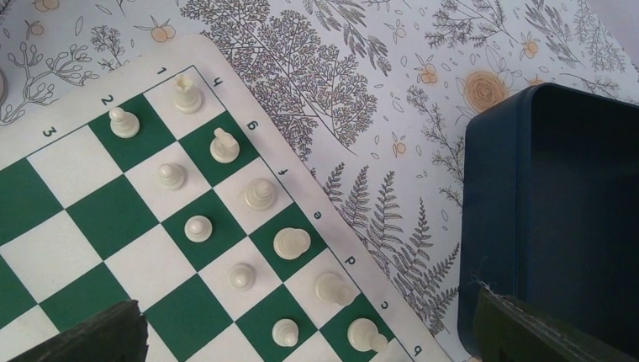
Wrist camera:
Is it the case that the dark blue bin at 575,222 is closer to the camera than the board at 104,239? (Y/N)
N
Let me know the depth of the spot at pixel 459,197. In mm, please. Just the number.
270
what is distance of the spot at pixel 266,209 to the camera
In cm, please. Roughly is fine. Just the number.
23
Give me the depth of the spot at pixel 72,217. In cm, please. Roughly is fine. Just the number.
20
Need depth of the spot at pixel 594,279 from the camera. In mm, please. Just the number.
288
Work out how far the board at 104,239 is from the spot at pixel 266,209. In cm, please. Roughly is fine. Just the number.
9
